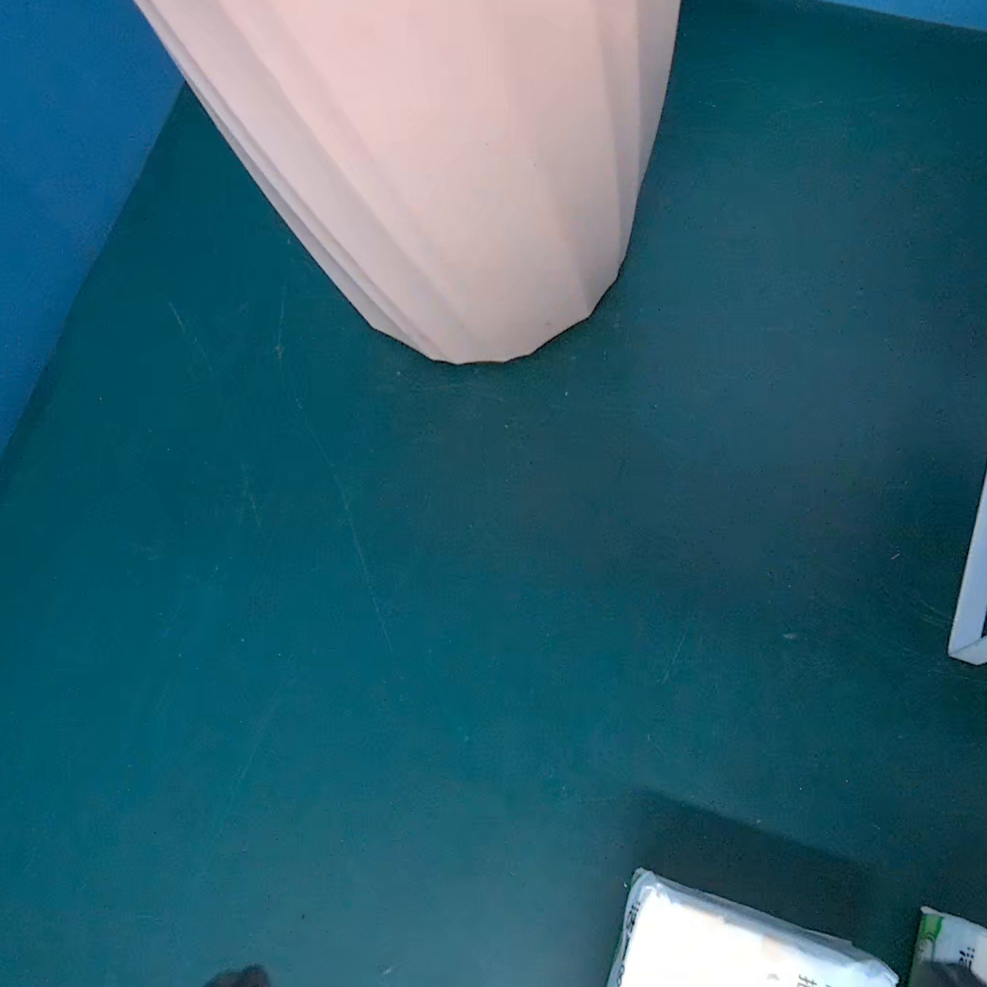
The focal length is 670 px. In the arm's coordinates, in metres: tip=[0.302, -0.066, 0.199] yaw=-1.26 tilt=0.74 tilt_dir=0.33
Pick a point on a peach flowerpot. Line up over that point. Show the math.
Peach flowerpot: pixel (452, 156)
Spot straight below the gripper: (598, 838)
Gap right in the picture: about -0.041 m
Gap up in the picture: about 0.183 m
Picture right, in the arm's axes = (cos(yaw), sin(yaw)) = (cos(-1.26), sin(-1.26)) = (0.306, -0.952)
Picture up, in the arm's axes = (-sin(yaw), cos(yaw)) = (0.952, 0.306)
Move = gap right * picture right + gap up * picture up = -0.041 * (0.306, -0.952) + 0.183 * (0.952, 0.306) = (0.162, 0.095) m
Target = tip + move = (0.302, -0.066) + (0.162, 0.095) = (0.464, 0.029) m
Distance to move = sqrt(0.162^2 + 0.095^2) = 0.188 m
Lined up before moving (within 0.02 m)? 0.188 >= 0.02, so no
